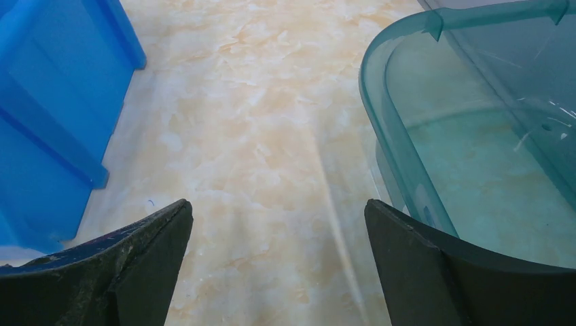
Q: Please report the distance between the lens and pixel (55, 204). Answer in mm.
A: ~187 millimetres
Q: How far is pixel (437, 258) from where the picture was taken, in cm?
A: ~8.2 centimetres
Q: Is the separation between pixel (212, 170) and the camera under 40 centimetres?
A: Yes
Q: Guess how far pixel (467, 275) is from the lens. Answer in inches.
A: ~2.7 inches
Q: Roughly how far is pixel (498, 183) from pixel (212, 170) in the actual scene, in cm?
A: ~22.6 centimetres
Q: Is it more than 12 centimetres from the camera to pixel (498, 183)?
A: Yes
